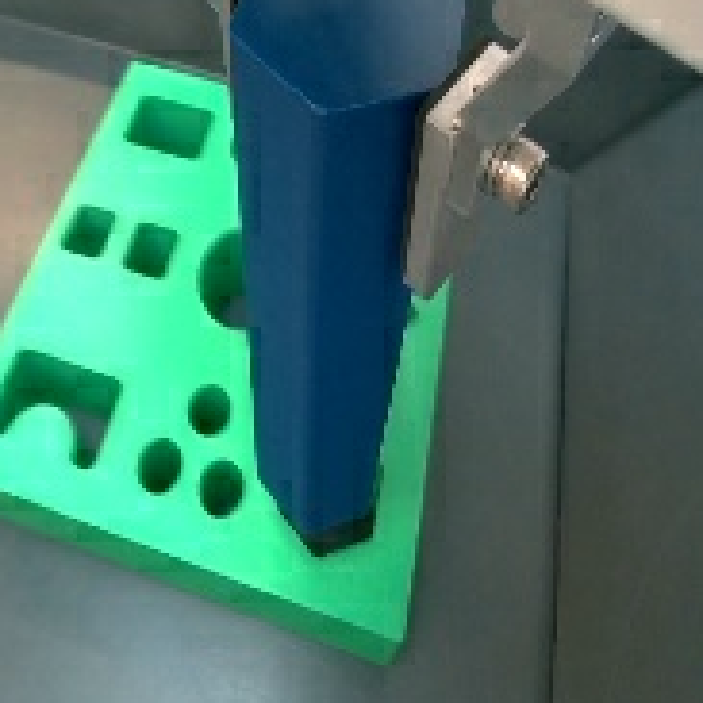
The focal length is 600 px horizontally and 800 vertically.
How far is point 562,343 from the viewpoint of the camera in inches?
15.60

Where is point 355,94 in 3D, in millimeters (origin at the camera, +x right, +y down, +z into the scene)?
(1, -34, 102)

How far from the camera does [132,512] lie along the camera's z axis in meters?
0.280

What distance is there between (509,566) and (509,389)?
0.082m

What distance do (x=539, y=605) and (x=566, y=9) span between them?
0.288 m

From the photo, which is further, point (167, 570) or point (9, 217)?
point (9, 217)

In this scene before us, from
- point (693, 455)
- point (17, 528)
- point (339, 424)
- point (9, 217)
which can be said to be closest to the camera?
point (339, 424)

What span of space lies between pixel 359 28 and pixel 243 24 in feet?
0.072

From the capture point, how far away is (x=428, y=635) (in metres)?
0.320

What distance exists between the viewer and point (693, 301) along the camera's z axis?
0.329m

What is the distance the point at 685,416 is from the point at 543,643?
4.43 inches

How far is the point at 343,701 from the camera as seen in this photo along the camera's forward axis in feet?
1.000

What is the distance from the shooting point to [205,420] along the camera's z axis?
1.075 feet

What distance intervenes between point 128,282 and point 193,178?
66 mm

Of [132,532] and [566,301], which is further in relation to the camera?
[566,301]

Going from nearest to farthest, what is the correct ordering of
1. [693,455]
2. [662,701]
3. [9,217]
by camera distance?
[662,701] → [693,455] → [9,217]

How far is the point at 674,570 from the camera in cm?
28.8

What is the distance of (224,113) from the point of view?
381 mm

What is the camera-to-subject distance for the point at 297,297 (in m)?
0.133

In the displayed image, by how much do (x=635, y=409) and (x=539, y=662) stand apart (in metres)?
0.113

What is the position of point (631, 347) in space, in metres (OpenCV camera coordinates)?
(0.159, -0.002, 0.350)

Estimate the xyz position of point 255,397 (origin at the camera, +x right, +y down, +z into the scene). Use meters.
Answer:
(-0.031, 0.011, 0.191)
